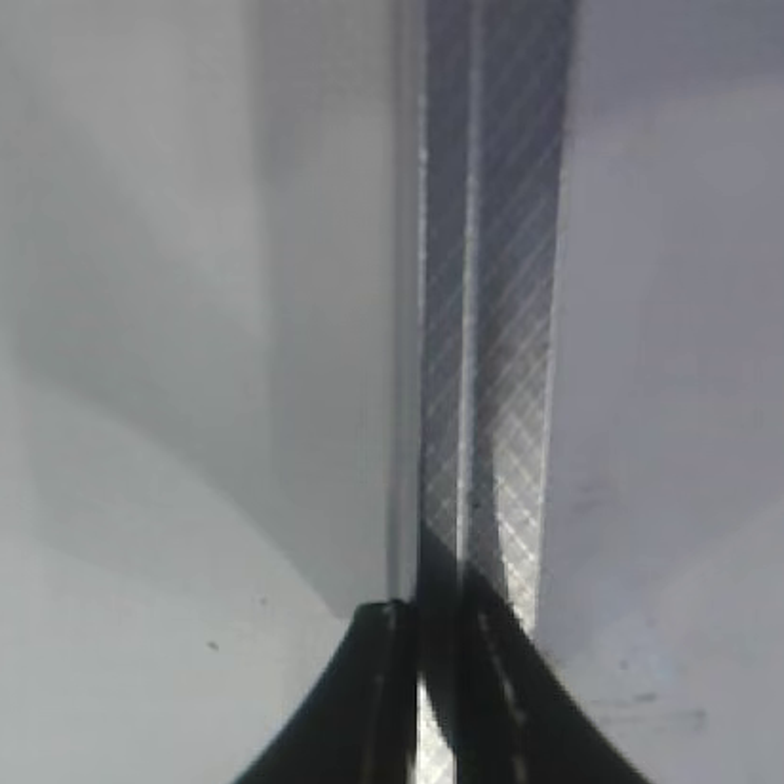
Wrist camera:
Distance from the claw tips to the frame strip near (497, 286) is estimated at 5.3 centimeters.
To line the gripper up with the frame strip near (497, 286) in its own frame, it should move 0.7 centimeters right and 5.2 centimeters up.
